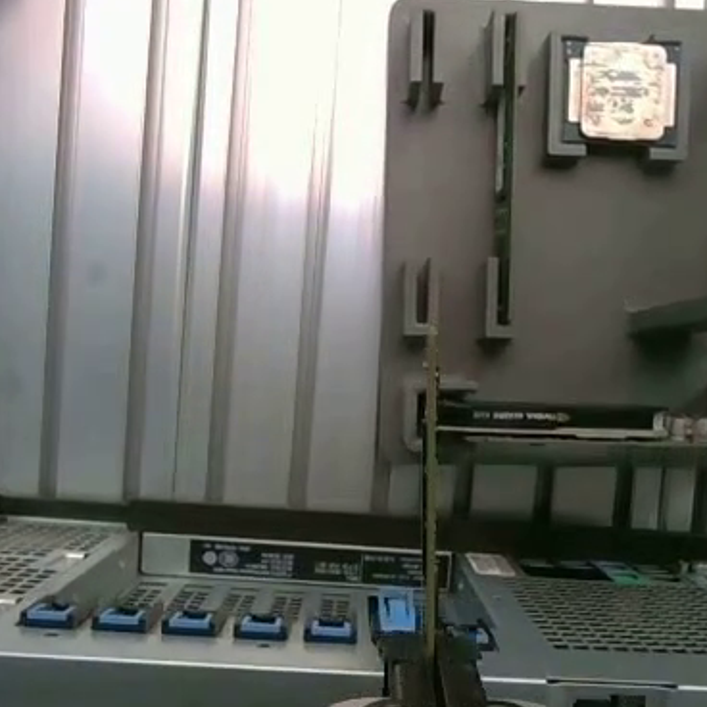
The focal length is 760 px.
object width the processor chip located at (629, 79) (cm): 4.4
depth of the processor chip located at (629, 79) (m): 0.340
